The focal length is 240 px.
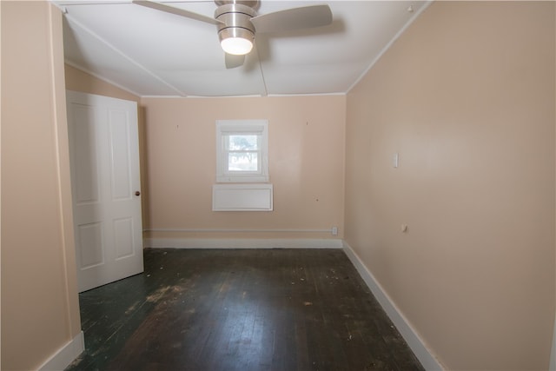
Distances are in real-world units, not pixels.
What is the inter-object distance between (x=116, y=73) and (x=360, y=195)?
3.14 meters

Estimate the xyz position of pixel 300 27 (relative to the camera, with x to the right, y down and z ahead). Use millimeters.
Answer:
(139, -995, 1510)

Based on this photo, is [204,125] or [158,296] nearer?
[158,296]

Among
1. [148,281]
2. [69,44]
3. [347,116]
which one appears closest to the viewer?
[69,44]

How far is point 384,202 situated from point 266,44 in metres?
1.73

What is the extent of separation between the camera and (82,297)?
7.77 feet

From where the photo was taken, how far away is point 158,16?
166 cm

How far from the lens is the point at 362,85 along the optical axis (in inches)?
109

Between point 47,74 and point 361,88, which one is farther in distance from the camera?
point 361,88

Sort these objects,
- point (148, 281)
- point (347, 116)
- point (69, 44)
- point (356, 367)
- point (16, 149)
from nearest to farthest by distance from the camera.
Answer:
1. point (16, 149)
2. point (356, 367)
3. point (69, 44)
4. point (148, 281)
5. point (347, 116)

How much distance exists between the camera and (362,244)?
279 cm

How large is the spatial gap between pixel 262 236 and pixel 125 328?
2090 mm

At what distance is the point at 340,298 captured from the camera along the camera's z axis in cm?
234

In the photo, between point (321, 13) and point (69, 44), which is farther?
point (69, 44)

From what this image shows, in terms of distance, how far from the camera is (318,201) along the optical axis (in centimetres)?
367

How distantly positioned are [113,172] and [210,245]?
1.72m

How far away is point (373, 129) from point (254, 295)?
2.05 meters

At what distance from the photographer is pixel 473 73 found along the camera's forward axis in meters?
1.16

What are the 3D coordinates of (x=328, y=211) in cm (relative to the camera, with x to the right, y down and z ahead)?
(78, 40, 368)

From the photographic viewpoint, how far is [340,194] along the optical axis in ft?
12.0

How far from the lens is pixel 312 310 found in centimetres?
214

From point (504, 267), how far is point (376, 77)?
1934 millimetres

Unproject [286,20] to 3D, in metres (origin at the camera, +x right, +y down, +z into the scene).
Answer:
(0.05, -1.00, 1.45)
